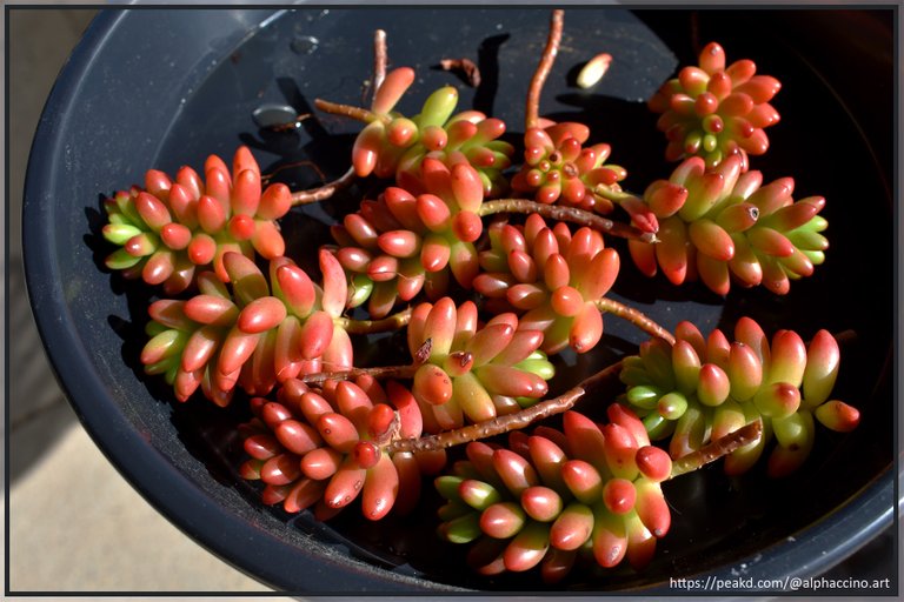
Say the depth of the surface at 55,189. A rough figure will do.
About 338 mm
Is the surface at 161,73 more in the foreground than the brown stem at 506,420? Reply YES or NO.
NO
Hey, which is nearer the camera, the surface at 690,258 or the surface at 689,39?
The surface at 690,258
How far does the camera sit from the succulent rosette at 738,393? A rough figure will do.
About 318 mm
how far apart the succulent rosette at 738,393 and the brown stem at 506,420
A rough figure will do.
About 54 mm
